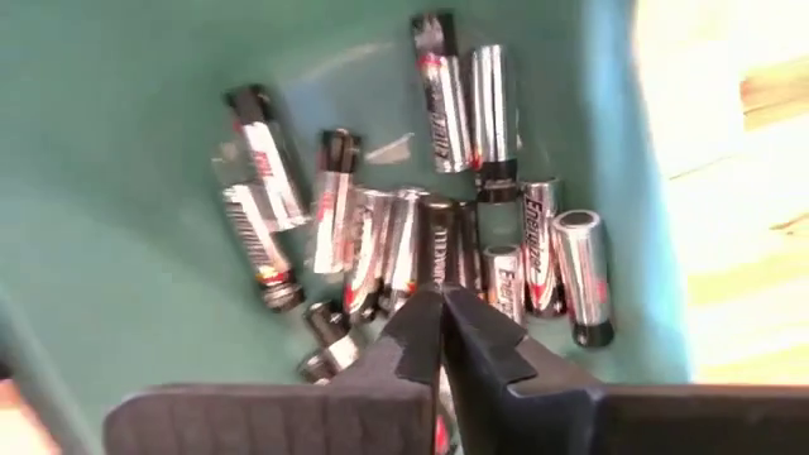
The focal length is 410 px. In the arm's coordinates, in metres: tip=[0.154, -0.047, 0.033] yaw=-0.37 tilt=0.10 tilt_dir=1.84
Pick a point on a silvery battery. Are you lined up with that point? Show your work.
Silvery battery: pixel (501, 257)
Spot straight below the gripper: (443, 263)
Gap right in the picture: about 0.020 m
Gap up in the picture: about 0.002 m
Picture right, in the arm's axes = (cos(yaw), sin(yaw)) = (cos(-0.37), sin(-0.37)) = (0.932, -0.362)
Picture up, in the arm's axes = (-sin(yaw), cos(yaw)) = (0.362, 0.932)
Move = gap right * picture right + gap up * picture up = 0.020 * (0.932, -0.362) + 0.002 * (0.362, 0.932) = (0.019, -0.005) m
Target = tip + move = (0.154, -0.047) + (0.019, -0.005) = (0.173, -0.052) m
Length of the move = sqrt(0.019^2 + (-0.005)^2) = 0.01965 m
Lined up (within 0.02 m)? 0.01965 < 0.02, so yes
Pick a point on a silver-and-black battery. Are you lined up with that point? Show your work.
Silver-and-black battery: pixel (431, 25)
Spot straight below the gripper: (443, 263)
Gap right in the picture: about -0.005 m
Gap up in the picture: about 0.075 m
Picture right, in the arm's axes = (cos(yaw), sin(yaw)) = (cos(-0.37), sin(-0.37)) = (0.932, -0.362)
Picture up, in the arm's axes = (-sin(yaw), cos(yaw)) = (0.362, 0.932)
Move = gap right * picture right + gap up * picture up = -0.005 * (0.932, -0.362) + 0.075 * (0.362, 0.932) = (0.022, 0.072) m
Target = tip + move = (0.154, -0.047) + (0.022, 0.072) = (0.176, 0.025) m
Length of the move = sqrt(0.022^2 + 0.072^2) = 0.075 m
Lined up (within 0.02 m)? 0.075 >= 0.02, so no
